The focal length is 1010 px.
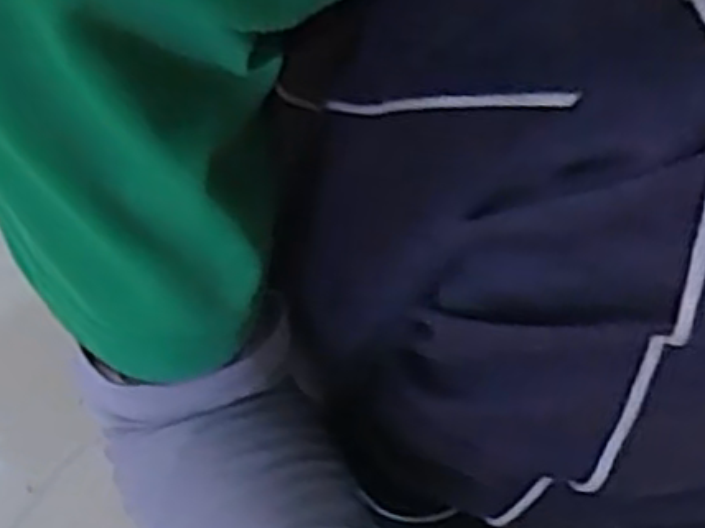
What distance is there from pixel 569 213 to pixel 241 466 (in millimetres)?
143

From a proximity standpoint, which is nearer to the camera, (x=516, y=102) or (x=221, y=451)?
(x=516, y=102)

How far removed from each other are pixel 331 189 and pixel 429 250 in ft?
0.17

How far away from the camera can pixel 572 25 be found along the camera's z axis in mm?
225

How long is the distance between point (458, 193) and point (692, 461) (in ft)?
0.27

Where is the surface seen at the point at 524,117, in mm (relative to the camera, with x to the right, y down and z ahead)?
(35, -31, 232)

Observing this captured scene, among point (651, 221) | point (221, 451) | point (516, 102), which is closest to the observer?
point (651, 221)

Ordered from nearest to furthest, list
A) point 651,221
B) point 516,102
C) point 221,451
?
point 651,221
point 516,102
point 221,451

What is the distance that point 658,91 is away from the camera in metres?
0.19

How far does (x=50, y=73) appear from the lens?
0.22 m

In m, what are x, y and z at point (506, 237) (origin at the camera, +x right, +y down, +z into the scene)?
(0.033, -0.005, 0.239)

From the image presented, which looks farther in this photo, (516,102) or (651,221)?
(516,102)

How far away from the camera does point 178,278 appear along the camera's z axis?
28.6 cm

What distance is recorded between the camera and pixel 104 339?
0.31 m

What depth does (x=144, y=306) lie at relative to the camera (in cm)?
29.3

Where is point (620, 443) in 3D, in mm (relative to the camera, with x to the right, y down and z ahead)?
(59, 42, 246)

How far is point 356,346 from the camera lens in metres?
0.35

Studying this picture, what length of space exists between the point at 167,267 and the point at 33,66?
0.256ft

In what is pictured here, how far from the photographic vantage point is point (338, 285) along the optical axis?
13.09 inches

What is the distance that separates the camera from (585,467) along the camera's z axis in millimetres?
264

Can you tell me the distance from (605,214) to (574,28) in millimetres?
41

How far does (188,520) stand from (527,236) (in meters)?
0.15
